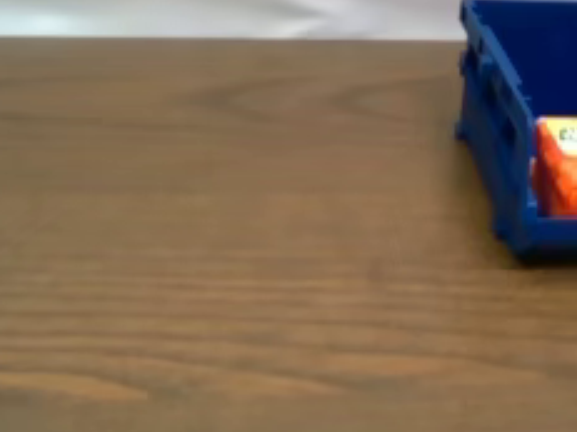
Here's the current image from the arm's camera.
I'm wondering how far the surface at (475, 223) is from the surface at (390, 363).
11.5 centimeters

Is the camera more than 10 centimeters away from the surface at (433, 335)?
yep

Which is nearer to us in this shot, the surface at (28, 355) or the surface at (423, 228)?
the surface at (28, 355)

